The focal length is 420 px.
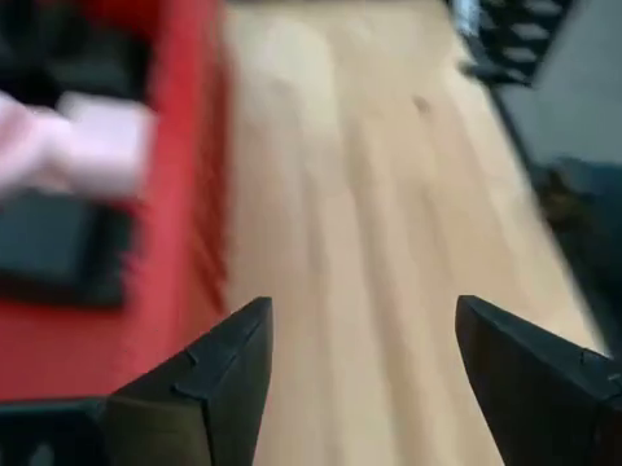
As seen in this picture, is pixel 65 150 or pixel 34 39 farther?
pixel 34 39

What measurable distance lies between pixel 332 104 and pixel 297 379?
33.4cm

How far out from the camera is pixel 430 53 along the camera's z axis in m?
0.576

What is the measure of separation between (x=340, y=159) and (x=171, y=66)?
26.0 cm

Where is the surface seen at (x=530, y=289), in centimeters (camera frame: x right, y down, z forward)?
(20.0, 5.1, 37.2)

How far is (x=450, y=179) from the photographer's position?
448mm

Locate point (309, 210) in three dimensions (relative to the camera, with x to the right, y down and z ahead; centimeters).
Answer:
(-0.1, -2.3, 42.3)

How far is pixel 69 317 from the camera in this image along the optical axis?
34.9 centimetres

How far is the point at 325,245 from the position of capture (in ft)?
1.310

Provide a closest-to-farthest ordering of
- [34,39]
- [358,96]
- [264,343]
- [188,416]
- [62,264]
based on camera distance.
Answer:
[188,416] < [264,343] < [62,264] < [34,39] < [358,96]

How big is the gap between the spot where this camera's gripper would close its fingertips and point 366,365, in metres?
0.245

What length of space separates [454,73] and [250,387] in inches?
22.37

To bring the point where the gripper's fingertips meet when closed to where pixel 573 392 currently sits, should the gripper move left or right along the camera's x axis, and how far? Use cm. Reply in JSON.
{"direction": "right", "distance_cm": 2.5}

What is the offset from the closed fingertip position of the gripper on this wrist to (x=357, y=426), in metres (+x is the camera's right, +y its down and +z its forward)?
(0.020, 0.124, 0.201)

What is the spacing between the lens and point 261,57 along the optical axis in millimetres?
569

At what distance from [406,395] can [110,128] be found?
35.0cm

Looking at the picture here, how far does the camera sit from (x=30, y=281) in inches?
12.87

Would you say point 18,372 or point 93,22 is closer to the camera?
point 18,372

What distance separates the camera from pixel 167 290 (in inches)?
5.99

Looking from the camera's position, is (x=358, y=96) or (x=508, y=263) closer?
(x=508, y=263)

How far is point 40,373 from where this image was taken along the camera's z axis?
0.328 m

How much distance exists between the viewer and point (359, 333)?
1.154ft

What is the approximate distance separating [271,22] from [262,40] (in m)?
0.047

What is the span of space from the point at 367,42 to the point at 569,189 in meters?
0.349

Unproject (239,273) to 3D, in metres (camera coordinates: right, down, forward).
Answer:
(-0.064, 0.037, 0.379)

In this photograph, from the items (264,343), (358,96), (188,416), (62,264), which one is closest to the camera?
(188,416)

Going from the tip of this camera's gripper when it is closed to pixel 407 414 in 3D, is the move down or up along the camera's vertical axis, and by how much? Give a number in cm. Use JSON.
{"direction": "down", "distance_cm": 11.8}
